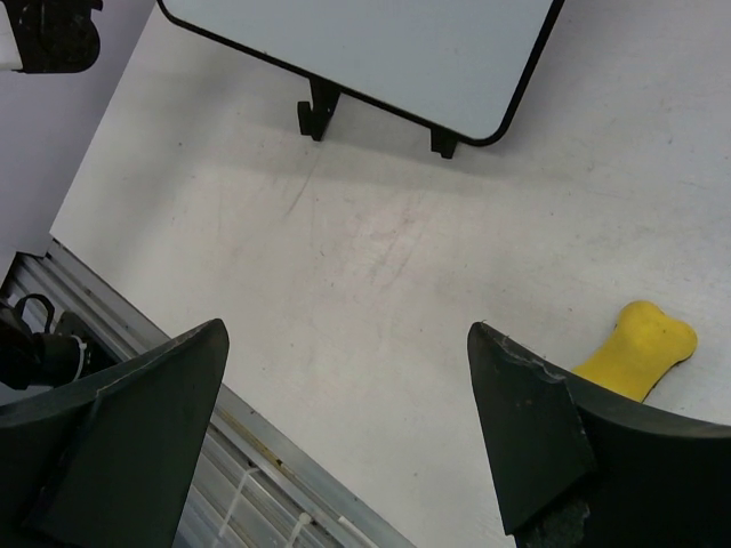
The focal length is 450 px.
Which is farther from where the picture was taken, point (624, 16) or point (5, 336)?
point (5, 336)

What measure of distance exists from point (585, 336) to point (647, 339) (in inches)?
1.49

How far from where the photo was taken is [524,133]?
1.098 ft

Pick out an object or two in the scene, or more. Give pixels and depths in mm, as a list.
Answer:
- yellow bone-shaped sponge [634,348]: 249 mm

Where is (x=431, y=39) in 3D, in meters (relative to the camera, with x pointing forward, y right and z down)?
(0.280, 0.041, -0.152)

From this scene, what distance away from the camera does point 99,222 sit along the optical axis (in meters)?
0.648

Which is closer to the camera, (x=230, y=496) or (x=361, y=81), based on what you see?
(x=361, y=81)

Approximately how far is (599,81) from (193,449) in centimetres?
34.3

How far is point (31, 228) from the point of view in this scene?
2.453 feet

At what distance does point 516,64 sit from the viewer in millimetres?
268

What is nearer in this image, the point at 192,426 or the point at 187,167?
the point at 192,426

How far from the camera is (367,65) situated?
30.6 cm

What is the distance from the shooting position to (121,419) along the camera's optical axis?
0.086 meters

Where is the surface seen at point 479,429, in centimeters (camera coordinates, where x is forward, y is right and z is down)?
(30.0, 7.6, 10.0)

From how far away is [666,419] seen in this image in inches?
2.77

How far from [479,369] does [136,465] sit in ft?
0.306

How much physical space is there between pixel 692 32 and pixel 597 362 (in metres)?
0.227

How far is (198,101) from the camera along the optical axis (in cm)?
58.3
